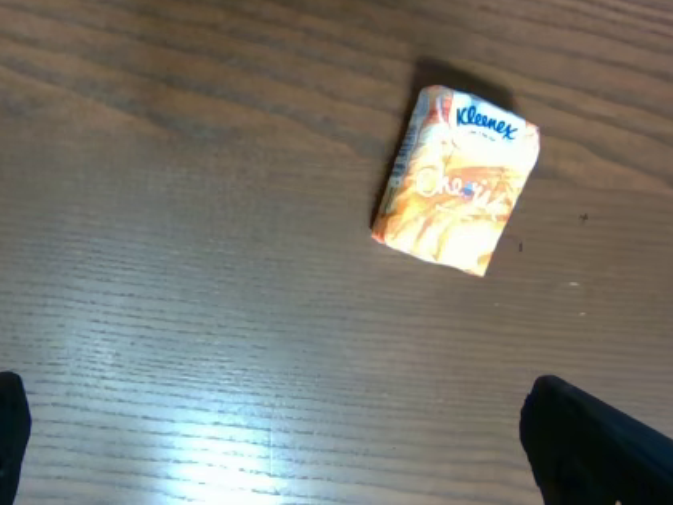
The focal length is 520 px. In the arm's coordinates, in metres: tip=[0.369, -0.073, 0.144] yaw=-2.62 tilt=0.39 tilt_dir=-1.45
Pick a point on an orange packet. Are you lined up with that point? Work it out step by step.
Orange packet: pixel (470, 146)
Where the gripper would land: (219, 259)
Gap right in the picture ≈ 0.107 m
Gap up in the picture ≈ 0.054 m
Picture right, in the arm's axes = (cos(yaw), sin(yaw)) = (cos(-2.62), sin(-2.62)) = (-0.867, -0.498)
Picture up, in the arm's axes = (-sin(yaw), cos(yaw)) = (0.498, -0.867)
Move = gap right · picture right + gap up · picture up = 0.107 · (-0.867, -0.498) + 0.054 · (0.498, -0.867) = (-0.066, -0.100) m
Target = tip + move = (0.369, -0.073) + (-0.066, -0.100) = (0.303, -0.173) m
Length of the move = √((-0.066)² + (-0.100)²) = 0.120 m
Lined up (within 0.02 m)? 0.120 ≥ 0.02, so no
